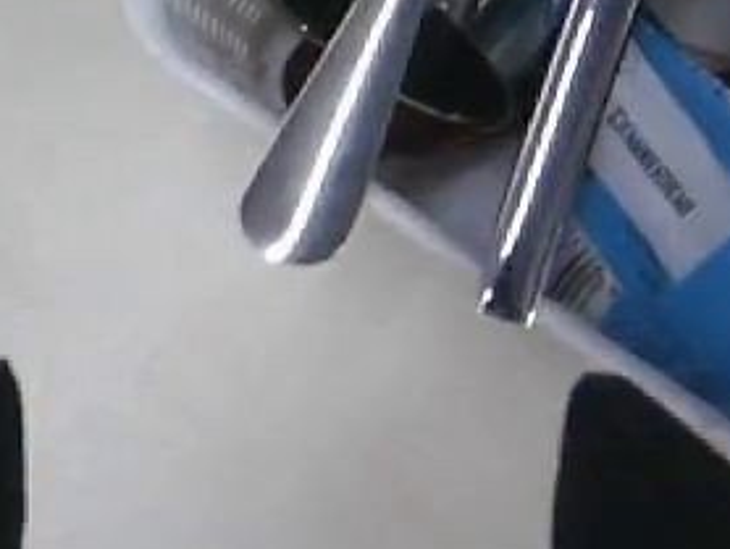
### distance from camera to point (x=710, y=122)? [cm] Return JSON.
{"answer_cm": 22.0}

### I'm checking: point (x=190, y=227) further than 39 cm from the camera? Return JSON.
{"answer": false}

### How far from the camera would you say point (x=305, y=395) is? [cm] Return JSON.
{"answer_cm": 30.7}

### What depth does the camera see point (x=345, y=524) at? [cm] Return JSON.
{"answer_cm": 30.6}

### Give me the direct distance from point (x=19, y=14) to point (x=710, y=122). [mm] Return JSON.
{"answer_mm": 170}

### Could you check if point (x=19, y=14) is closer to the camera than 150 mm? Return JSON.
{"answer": false}

